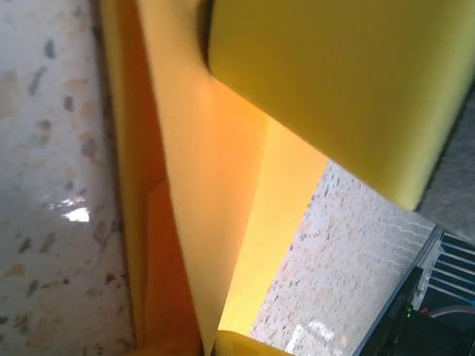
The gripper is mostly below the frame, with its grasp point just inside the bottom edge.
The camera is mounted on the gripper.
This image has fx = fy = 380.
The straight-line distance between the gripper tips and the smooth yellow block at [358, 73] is 7.1 cm.
